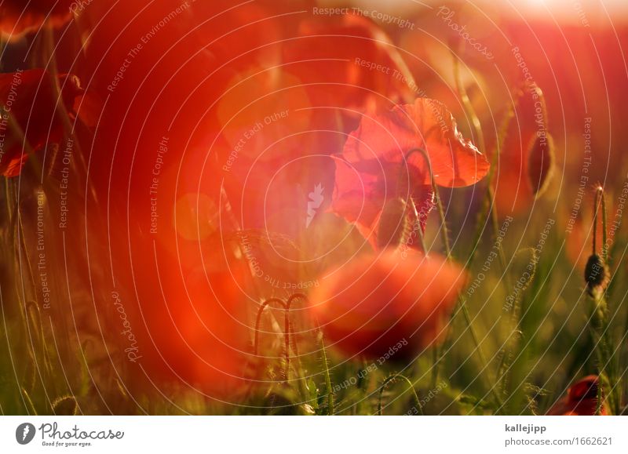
Check whether the width of the poppy flower located at <399, 167> is under 100 mm.
yes

Need depth of the out-of-focus poppy located at <386, 303> from the camera.
368 mm

Estimate depth: the poppy flower located at <399, 167>.
366 mm

